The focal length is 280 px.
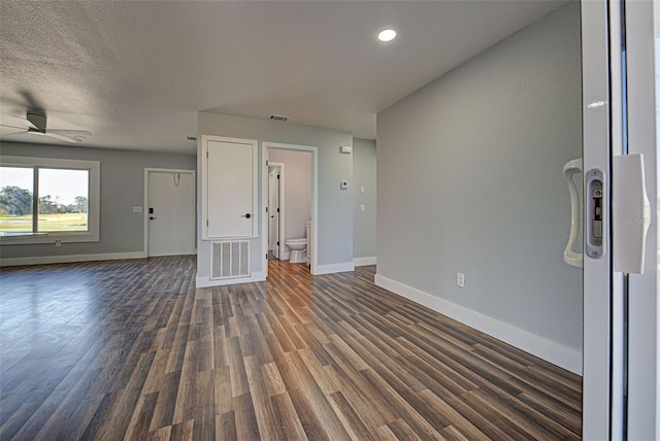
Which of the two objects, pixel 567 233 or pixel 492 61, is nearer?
pixel 567 233

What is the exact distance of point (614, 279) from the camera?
507 mm

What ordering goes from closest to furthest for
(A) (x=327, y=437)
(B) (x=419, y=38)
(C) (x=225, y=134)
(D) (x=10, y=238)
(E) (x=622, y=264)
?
(E) (x=622, y=264), (A) (x=327, y=437), (B) (x=419, y=38), (C) (x=225, y=134), (D) (x=10, y=238)

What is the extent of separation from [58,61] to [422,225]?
3684mm

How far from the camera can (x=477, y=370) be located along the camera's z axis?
1.75 metres

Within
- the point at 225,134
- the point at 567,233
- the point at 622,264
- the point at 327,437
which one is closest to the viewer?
the point at 622,264

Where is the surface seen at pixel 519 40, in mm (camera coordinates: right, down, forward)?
(1393, -1324, 2037)

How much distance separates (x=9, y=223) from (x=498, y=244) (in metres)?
7.69

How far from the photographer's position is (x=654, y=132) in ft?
1.59

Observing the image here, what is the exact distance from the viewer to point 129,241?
601 centimetres

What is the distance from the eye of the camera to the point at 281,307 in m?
2.92

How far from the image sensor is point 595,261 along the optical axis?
1.72ft

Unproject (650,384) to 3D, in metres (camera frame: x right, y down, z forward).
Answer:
(0.54, 0.28, 0.47)

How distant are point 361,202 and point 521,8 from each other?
3519 mm

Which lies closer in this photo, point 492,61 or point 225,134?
point 492,61

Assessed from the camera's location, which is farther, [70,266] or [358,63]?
[70,266]

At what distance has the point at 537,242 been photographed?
1.95m

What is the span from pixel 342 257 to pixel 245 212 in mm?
1716

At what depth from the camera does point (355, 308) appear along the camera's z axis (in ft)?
9.42

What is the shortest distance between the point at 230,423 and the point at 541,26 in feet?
10.0

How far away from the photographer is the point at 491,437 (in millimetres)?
1231

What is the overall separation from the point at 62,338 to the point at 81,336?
129 millimetres

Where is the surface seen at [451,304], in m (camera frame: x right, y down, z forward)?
(1.13, 0.79, 2.59)
